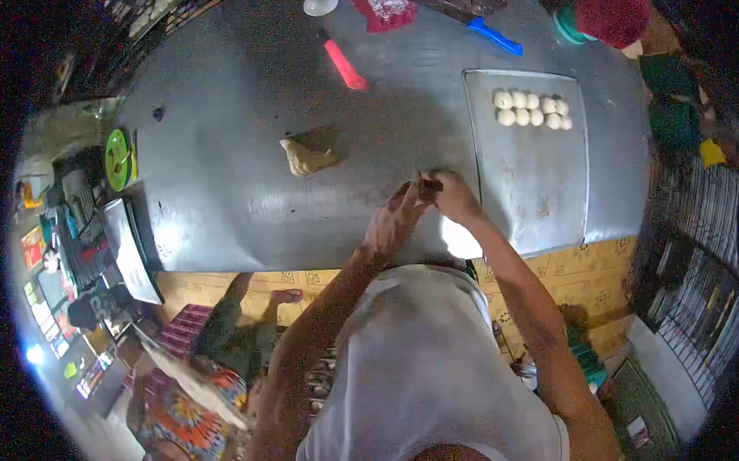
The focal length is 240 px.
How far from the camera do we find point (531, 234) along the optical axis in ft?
1.634

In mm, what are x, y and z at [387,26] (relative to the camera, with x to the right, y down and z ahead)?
(29, -420, 370)

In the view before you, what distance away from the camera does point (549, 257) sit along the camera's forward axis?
1.320 meters

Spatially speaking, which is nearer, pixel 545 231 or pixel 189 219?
pixel 545 231

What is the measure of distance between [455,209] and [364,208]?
197 millimetres

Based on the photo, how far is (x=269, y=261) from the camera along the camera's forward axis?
600 mm

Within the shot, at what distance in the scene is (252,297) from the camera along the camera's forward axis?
1620mm

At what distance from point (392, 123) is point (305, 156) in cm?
18.4

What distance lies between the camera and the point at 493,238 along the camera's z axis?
0.367 metres

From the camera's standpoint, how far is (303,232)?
21.81 inches

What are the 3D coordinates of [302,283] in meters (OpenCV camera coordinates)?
(-0.433, 0.337, 1.503)

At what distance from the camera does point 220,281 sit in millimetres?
1442

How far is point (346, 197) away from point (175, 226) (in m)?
0.573

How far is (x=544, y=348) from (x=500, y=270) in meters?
0.171

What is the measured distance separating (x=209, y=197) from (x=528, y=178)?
31.30 inches

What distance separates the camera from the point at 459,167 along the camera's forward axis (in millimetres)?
468

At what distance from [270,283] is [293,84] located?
58.14 inches

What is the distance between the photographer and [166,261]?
0.642m

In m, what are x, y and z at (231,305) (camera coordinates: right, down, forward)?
(-0.691, 0.368, 1.031)
